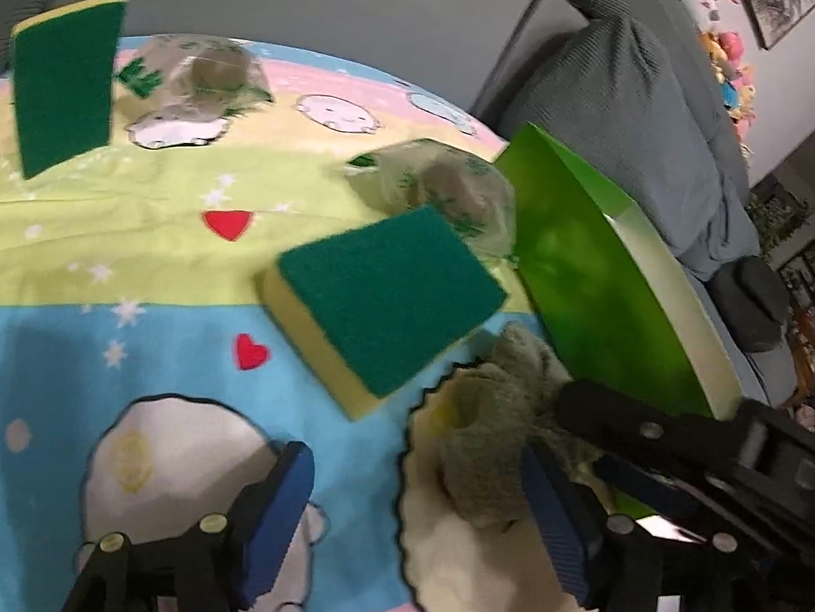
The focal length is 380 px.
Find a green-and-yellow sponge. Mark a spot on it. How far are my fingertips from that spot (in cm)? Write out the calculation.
Where the fingertips would meet: at (423, 450), depth ~ 13.1 cm
Green-and-yellow sponge: at (367, 303), depth ~ 13.5 cm
Forward = object depth - fingertip depth = 13.5 - 13.1 = 0.4 cm
Right of the fingertips ~ -2.0 cm
Down from the fingertips ~ -5.2 cm
Distance = sqrt(forward**2 + right**2 + down**2) = sqrt(0.4**2 + (-2.0)**2 + (-5.2)**2) = 5.6 cm
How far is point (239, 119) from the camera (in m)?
0.211
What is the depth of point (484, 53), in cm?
48.3
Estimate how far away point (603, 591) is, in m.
0.060
